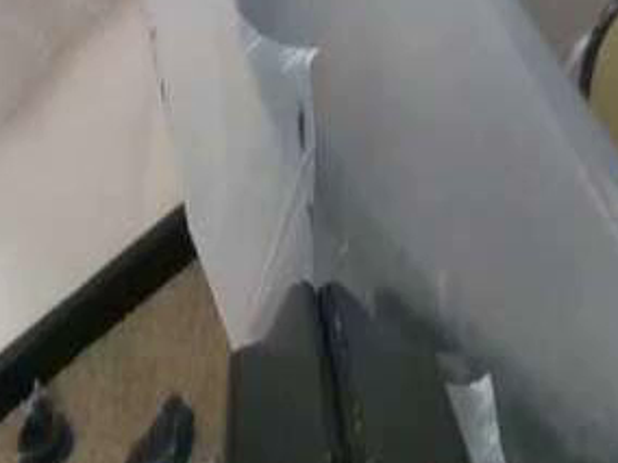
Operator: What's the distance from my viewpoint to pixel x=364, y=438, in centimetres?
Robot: 10.2cm
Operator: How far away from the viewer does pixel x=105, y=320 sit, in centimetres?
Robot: 59.5cm
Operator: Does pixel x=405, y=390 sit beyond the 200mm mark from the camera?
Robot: no
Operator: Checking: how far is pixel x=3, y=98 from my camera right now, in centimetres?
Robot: 43.3cm
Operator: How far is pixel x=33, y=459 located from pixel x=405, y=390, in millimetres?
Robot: 511mm
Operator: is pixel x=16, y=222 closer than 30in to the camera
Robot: yes
